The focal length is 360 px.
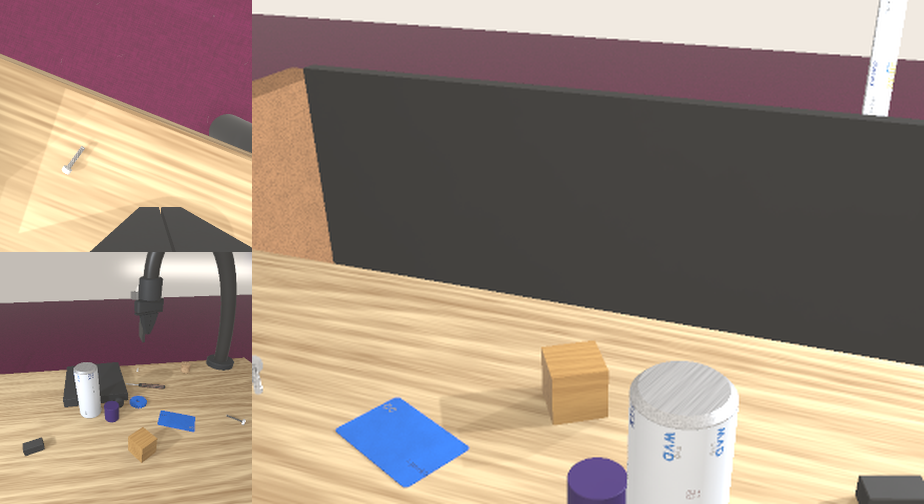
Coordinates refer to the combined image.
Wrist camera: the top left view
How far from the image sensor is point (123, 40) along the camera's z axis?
83.6 centimetres

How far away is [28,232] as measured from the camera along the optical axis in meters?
0.232

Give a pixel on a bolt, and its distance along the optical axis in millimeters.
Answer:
(72, 161), 220 millimeters

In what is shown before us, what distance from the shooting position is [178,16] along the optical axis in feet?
2.711

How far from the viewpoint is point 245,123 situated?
731 millimetres

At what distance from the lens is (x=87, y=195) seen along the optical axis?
228 millimetres

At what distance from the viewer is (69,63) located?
2.773 ft

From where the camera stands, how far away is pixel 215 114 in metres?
0.867

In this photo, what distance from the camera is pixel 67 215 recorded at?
0.755ft
